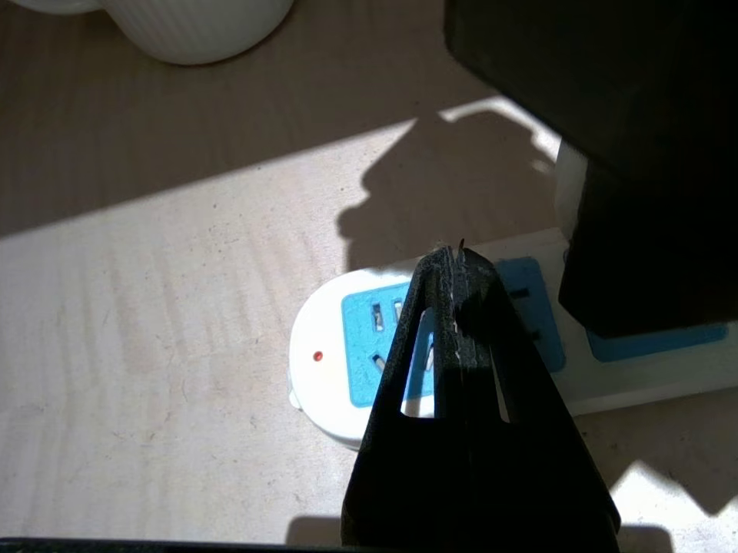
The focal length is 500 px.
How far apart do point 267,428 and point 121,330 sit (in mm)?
73

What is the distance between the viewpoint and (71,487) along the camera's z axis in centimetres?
18.2

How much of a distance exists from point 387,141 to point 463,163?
34 mm

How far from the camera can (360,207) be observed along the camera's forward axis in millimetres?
201

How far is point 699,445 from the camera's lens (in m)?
0.144

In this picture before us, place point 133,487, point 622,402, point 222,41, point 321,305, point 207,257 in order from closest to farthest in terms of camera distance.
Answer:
point 622,402, point 321,305, point 133,487, point 207,257, point 222,41

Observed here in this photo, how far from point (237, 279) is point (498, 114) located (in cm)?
12.5

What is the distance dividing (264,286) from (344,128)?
0.077m

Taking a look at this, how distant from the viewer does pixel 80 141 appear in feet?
0.807

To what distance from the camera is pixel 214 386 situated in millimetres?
185

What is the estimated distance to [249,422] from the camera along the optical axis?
0.178 metres

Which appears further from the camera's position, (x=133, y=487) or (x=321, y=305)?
(x=133, y=487)

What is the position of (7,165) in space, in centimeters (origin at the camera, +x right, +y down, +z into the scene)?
(-17.0, -5.2, 24.9)

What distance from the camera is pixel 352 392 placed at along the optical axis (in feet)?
0.472

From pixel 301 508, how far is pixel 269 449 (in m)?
0.022

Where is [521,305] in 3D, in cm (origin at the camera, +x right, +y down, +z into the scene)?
(4.2, 0.8, 13.6)

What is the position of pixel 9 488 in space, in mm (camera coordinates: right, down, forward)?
(-127, 75, 187)

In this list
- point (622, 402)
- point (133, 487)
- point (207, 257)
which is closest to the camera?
point (622, 402)

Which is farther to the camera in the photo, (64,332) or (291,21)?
(291,21)

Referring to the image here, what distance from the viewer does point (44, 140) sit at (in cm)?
25.1

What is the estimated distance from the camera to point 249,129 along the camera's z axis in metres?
0.228

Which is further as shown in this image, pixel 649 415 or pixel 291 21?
pixel 291 21
